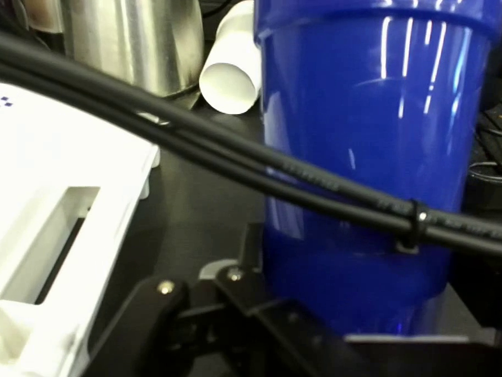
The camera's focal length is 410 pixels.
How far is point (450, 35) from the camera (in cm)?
10.4
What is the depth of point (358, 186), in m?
0.10
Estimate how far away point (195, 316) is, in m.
0.11
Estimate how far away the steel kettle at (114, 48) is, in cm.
35.4
